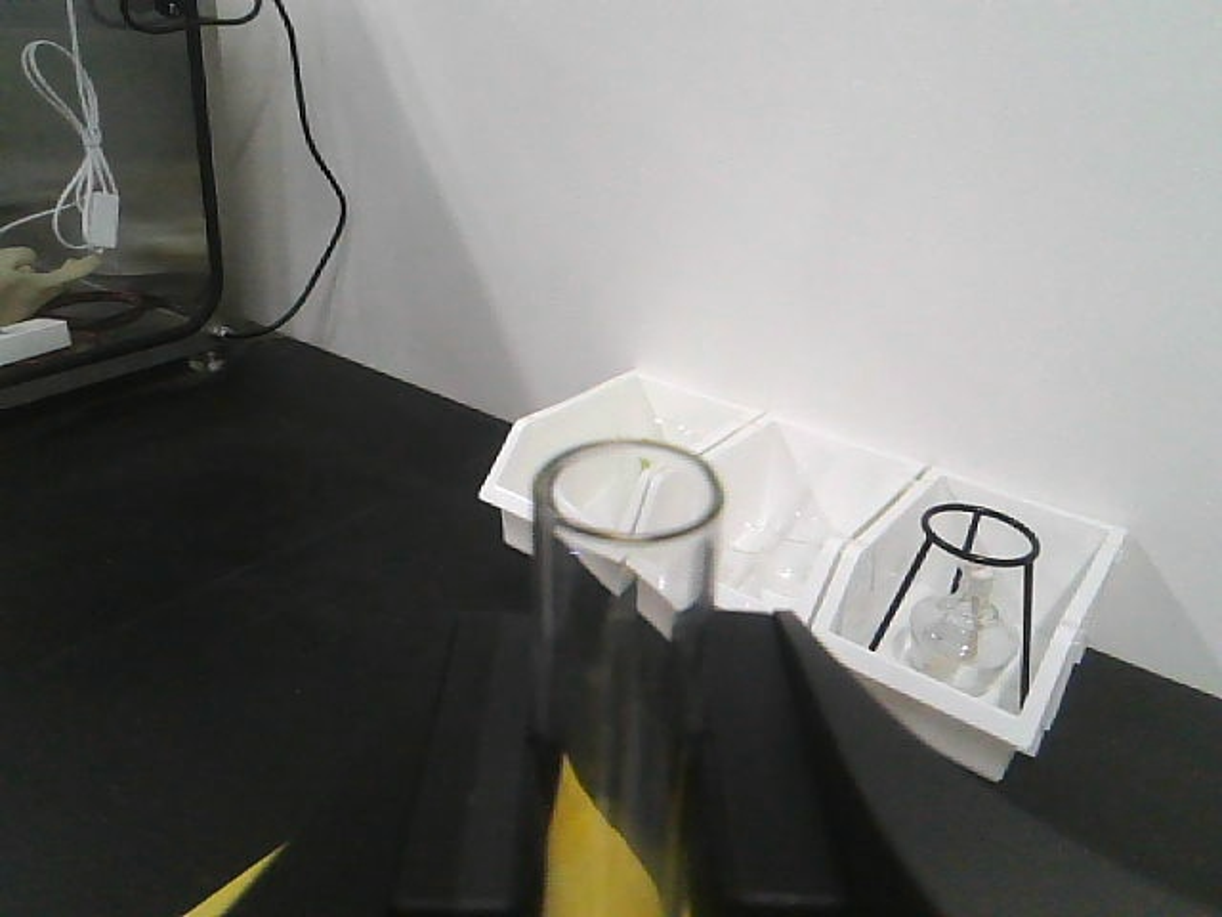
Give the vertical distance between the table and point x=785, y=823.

Its height is 410 millimeters.

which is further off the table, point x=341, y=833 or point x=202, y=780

Point x=341, y=833 is higher.

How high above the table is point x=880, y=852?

Its height is 416 millimeters.

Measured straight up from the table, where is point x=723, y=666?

It's 410 millimeters up.

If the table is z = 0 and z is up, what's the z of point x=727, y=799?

It's 410 millimeters up.

